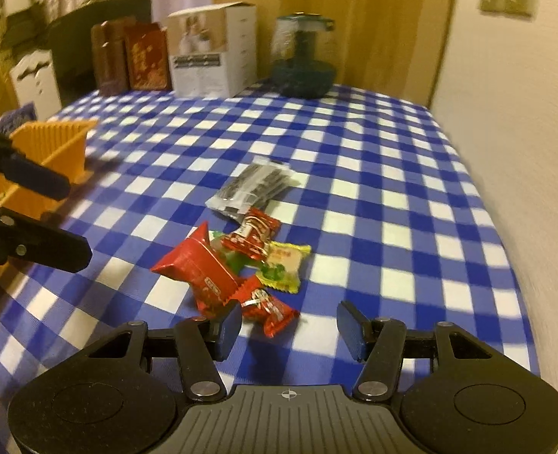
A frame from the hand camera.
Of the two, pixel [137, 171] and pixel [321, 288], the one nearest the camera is pixel [321, 288].
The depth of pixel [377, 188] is 297 millimetres.
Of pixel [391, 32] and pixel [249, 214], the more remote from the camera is pixel [391, 32].
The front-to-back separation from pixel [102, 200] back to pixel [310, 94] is 216 millimetres.
